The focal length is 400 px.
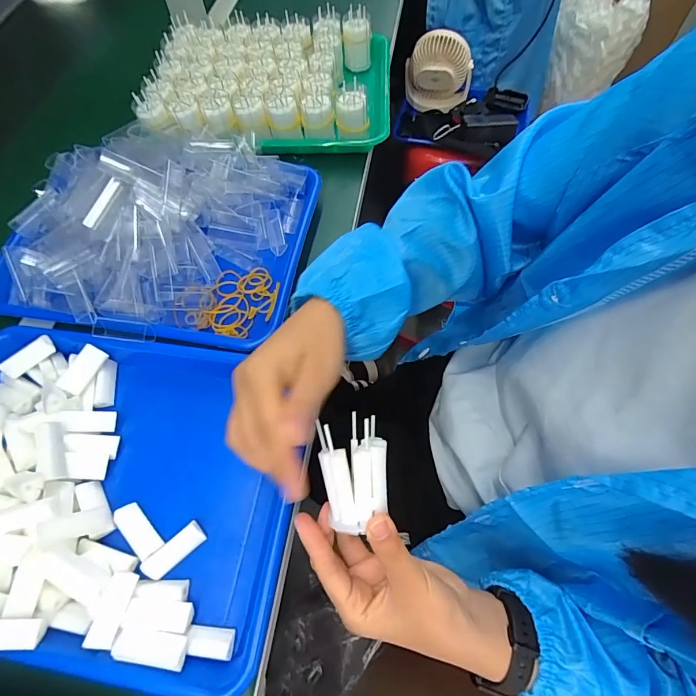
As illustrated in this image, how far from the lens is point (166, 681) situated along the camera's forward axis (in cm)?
26.3

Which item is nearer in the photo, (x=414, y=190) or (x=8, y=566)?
(x=8, y=566)

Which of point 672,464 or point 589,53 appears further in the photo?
point 589,53

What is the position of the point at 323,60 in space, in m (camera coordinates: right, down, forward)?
(-0.032, -0.369, 0.513)

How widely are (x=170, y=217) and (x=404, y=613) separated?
40.9 centimetres

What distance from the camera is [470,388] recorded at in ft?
1.44

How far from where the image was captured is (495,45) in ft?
3.44

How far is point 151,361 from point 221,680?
0.871 ft

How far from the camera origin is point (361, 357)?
328 millimetres

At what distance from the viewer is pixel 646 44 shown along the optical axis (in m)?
1.24

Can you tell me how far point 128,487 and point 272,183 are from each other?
34.1 centimetres

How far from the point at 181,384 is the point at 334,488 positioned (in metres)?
0.20

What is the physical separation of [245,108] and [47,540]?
47.7 centimetres

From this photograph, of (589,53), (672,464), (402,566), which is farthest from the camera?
(589,53)

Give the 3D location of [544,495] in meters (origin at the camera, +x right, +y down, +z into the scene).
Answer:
(0.137, 0.102, 0.280)

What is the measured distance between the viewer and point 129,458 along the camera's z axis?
1.169 ft

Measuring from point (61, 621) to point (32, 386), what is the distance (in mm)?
208

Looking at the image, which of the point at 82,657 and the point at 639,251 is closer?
the point at 639,251

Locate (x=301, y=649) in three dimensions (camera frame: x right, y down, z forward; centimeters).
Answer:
(-8.7, 55.6, 73.7)

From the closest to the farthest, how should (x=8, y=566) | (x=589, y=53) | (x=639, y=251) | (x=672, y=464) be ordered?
(x=672, y=464) → (x=639, y=251) → (x=8, y=566) → (x=589, y=53)

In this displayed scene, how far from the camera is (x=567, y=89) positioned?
122.8 centimetres

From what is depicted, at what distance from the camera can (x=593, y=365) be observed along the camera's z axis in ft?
0.87

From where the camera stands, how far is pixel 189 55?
53.3 cm
